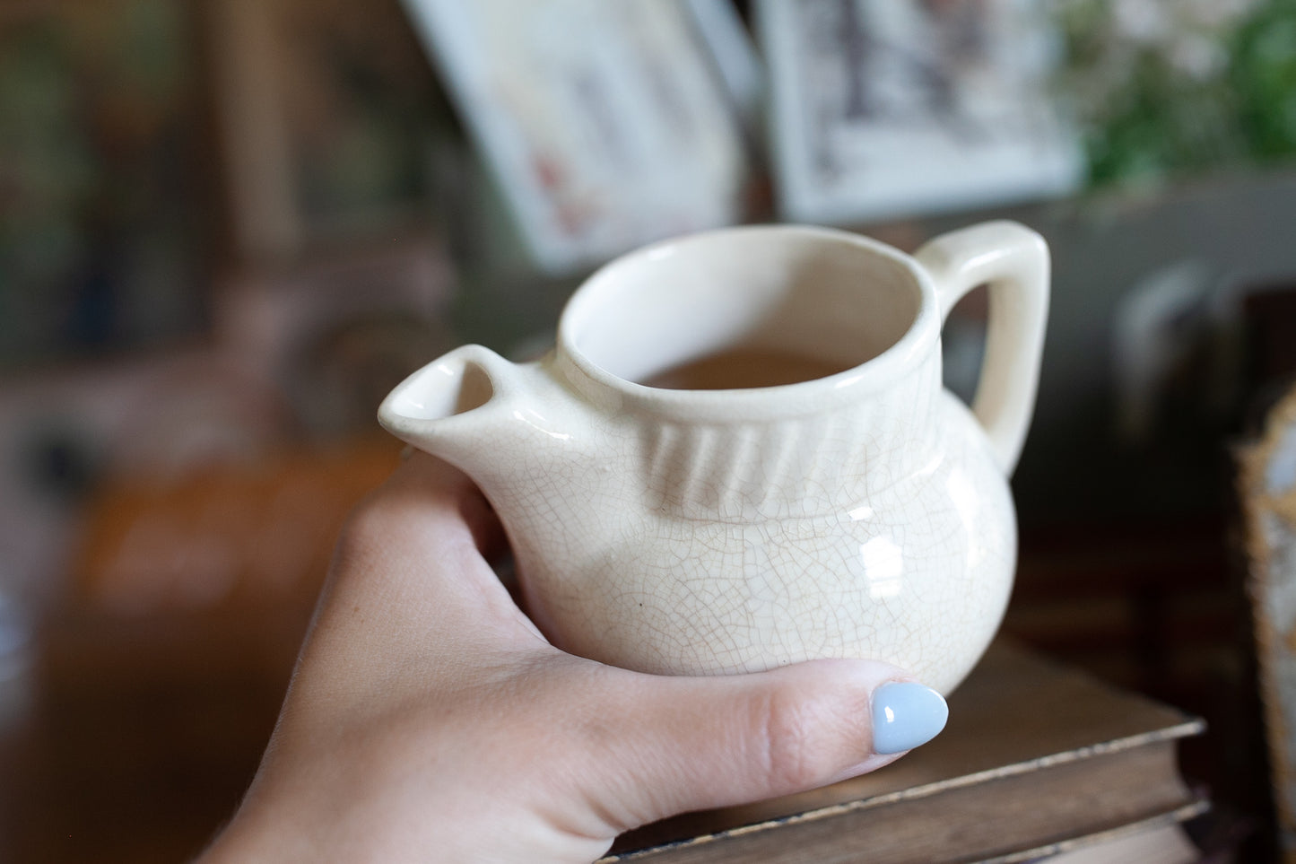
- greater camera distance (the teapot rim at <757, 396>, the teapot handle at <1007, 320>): teapot handle
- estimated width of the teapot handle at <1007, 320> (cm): 2.3
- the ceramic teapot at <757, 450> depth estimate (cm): 24.3
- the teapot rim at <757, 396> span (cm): 6.9
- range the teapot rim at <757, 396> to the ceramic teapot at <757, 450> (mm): 11
